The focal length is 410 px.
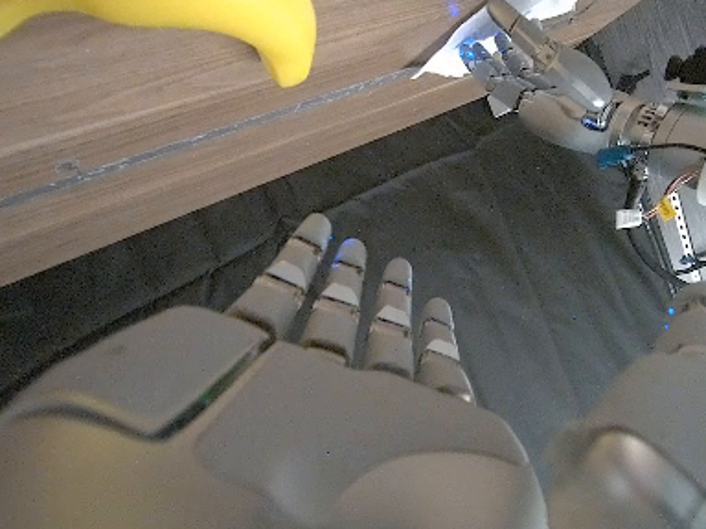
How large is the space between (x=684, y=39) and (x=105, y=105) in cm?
202.2

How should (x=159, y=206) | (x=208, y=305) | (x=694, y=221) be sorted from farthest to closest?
(x=694, y=221) > (x=208, y=305) > (x=159, y=206)

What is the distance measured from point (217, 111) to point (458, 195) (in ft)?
1.728

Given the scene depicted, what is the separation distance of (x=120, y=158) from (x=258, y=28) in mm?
212

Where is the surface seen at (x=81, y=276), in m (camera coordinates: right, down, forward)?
(-0.337, 0.016, 0.596)

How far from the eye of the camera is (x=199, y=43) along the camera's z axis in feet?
0.830

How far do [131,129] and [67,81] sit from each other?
0.080m

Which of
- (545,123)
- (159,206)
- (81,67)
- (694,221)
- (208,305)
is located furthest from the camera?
(694,221)

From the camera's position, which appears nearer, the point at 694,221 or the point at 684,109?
the point at 684,109

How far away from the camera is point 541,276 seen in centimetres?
80.6

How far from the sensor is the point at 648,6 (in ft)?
4.941

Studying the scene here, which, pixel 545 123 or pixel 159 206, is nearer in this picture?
pixel 545 123

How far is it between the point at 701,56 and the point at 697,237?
76.62 inches

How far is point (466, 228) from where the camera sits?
2.521 ft

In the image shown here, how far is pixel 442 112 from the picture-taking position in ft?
2.530

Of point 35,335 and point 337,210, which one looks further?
point 337,210

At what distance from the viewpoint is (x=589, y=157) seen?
34.78 inches

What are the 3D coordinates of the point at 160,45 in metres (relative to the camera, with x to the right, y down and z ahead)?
(-0.098, -0.107, 0.241)

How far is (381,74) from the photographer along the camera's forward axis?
1.424ft

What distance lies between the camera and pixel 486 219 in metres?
0.785

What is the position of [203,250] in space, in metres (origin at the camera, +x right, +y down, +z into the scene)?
(-0.207, -0.017, 0.638)

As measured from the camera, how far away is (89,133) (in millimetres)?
299

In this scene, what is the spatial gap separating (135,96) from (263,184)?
0.394 m
